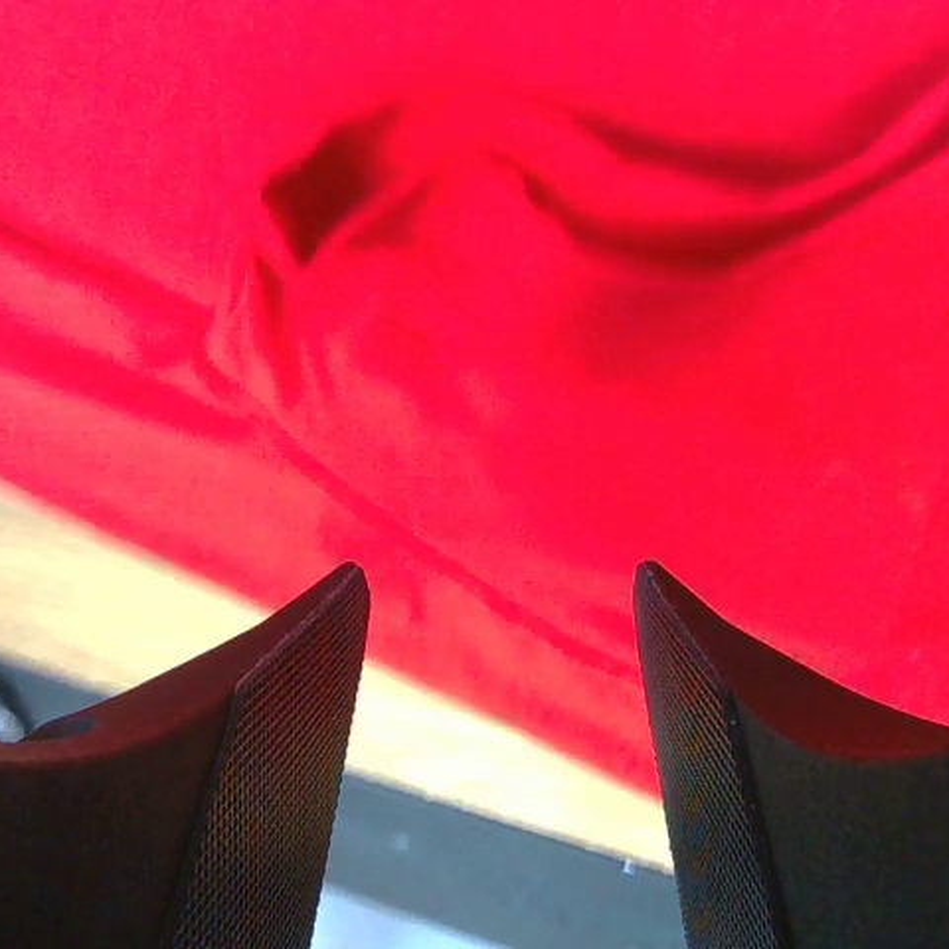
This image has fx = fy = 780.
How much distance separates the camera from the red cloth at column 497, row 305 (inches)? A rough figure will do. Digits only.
7

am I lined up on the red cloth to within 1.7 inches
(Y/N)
Y.

